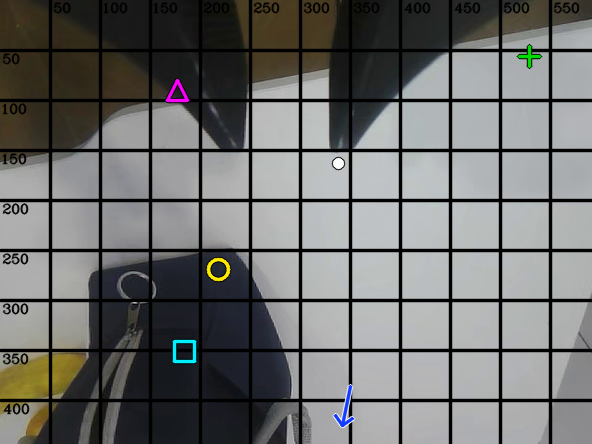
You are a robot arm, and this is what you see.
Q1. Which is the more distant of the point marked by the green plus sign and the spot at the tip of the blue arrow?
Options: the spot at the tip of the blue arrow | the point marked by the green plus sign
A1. the spot at the tip of the blue arrow

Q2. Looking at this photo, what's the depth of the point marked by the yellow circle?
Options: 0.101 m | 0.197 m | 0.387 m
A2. 0.387 m

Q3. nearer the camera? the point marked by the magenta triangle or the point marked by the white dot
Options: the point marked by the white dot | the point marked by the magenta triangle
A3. the point marked by the magenta triangle

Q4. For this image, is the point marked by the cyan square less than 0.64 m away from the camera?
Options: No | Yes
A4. Yes

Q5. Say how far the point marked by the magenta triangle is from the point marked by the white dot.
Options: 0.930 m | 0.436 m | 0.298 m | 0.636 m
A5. 0.298 m

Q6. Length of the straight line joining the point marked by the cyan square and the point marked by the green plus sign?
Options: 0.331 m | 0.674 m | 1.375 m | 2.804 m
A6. 0.331 m

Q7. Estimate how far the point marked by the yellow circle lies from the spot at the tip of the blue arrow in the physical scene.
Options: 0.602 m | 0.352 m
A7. 0.352 m

